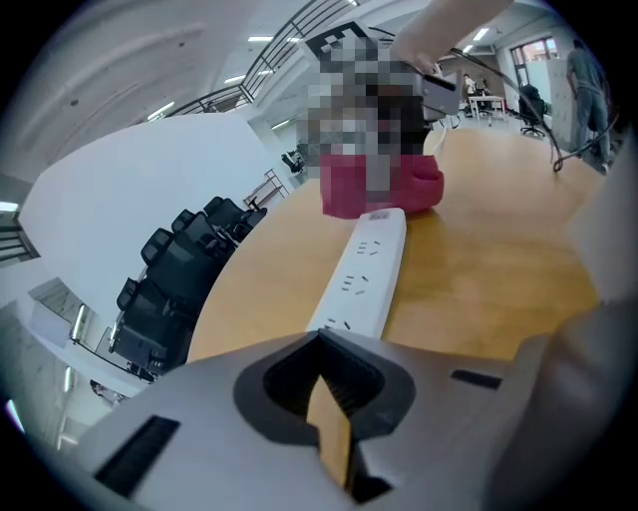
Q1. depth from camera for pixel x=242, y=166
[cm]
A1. 201.2

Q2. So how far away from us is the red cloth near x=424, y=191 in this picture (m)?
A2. 0.152

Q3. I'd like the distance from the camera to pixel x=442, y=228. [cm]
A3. 14.3

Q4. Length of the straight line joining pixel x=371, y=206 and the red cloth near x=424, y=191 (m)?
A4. 0.069

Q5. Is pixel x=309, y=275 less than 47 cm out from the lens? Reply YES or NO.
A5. YES

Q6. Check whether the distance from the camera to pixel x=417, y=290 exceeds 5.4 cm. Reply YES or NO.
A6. YES

